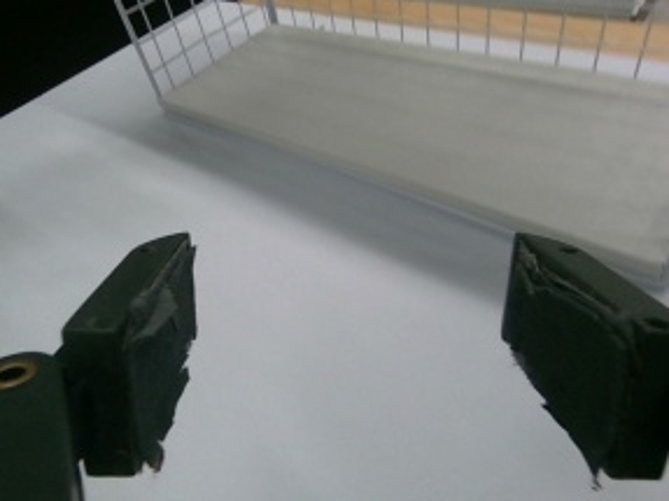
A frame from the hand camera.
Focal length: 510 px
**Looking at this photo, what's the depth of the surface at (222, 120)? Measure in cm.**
about 39.8 centimeters

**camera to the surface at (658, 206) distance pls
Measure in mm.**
about 261 millimeters

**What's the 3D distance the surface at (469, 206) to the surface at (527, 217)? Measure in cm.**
about 3.2 centimeters

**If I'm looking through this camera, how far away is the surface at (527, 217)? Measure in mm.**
about 272 millimeters

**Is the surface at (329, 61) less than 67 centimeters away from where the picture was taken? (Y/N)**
Y

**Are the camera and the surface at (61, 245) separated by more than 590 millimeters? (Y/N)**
N

